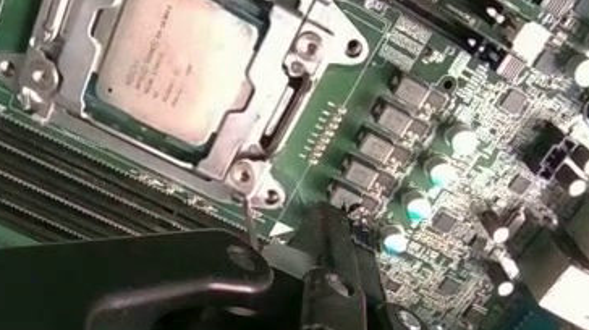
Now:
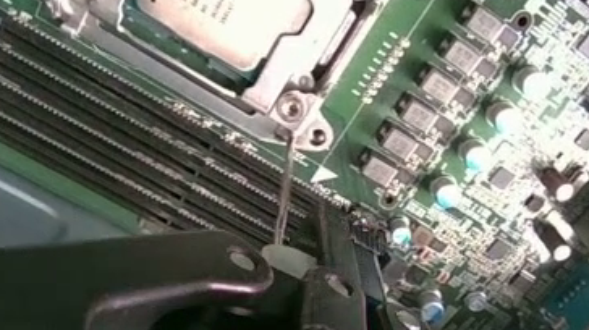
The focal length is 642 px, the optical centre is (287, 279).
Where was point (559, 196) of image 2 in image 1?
[496, 238]
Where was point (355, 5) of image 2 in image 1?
[292, 82]
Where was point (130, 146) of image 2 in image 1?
[102, 214]
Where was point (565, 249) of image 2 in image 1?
[507, 286]
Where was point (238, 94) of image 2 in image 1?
[194, 165]
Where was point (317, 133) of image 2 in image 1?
[271, 193]
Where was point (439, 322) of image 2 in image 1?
out of view
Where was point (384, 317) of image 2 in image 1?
on the gripper
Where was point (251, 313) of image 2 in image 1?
on the gripper
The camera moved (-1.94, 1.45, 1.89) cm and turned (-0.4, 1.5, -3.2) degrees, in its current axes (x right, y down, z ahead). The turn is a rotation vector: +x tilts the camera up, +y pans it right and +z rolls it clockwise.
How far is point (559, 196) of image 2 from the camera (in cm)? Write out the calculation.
In image 1: (496, 238)
Lens distortion: small
With the camera's turn undone = (496, 238) rotated by (0.4, -1.5, 3.2) degrees = (480, 245)
Shift in x = 480 - 559 = -79 px
Pixels from centre = 480 - 287 = 193 px
Depth = (focal length * move right - pixels from centre * move ahead) / shift = (642 * (-1.94) - 193 * 1.89) / (-79) = (-1245.48 - 364.77) / (-79) = -1610.25 / (-79) = 20.4 cm
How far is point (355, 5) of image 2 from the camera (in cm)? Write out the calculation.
In image 1: (292, 82)
Lens distortion: small
With the camera's turn undone = (292, 82) rotated by (0.4, -1.5, 3.2) degrees = (286, 77)
Shift in y = 77 - 5 = 72 px
Pixels from centre = 77 - 279 = -202 px
Depth = (focal length * move down - pixels from centre * move ahead) / shift = (642 * 1.45 - (-202) * 1.89) / 72 = (930.9 - (-381.78)) / 72 = 1312.68 / 72 = 18.2 cm
